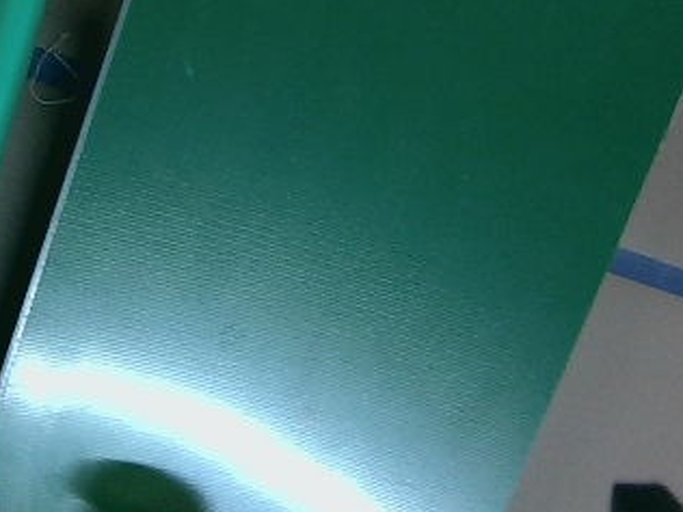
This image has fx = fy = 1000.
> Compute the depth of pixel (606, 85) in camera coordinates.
0.274 meters
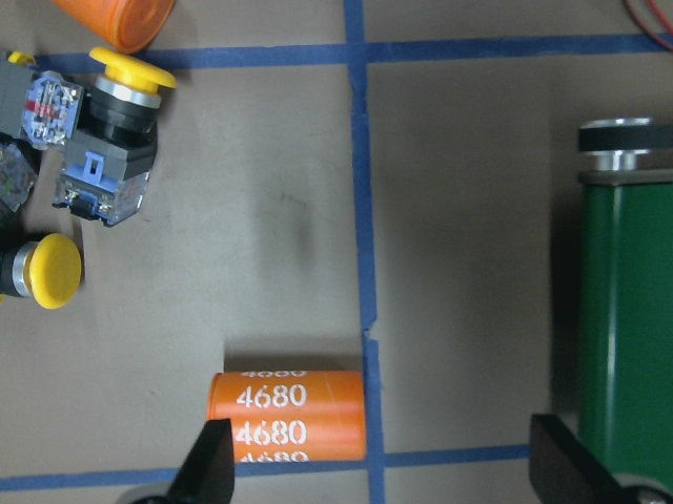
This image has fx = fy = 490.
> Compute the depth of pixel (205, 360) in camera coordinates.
0.283 meters
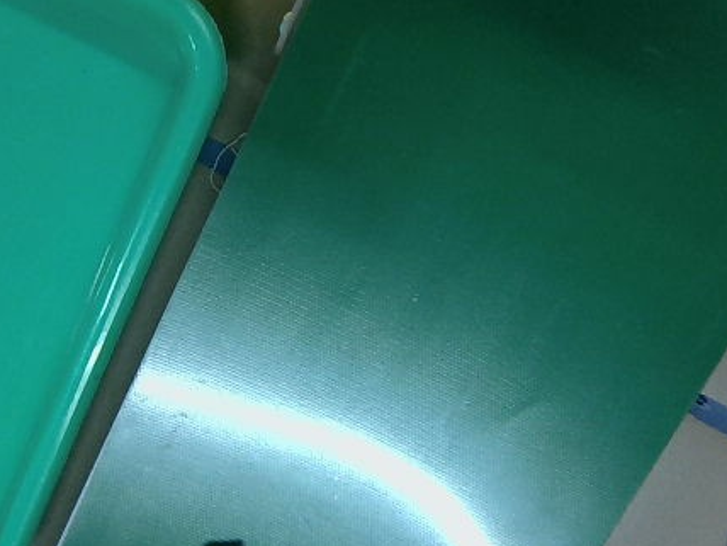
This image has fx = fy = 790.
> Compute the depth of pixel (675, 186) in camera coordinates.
0.211 meters
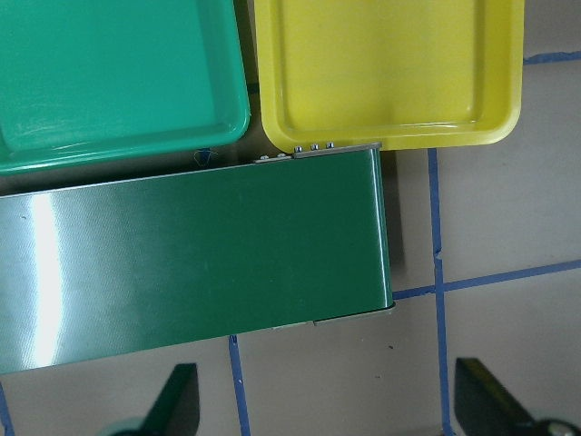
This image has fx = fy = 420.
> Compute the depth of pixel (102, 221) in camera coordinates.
0.350 meters
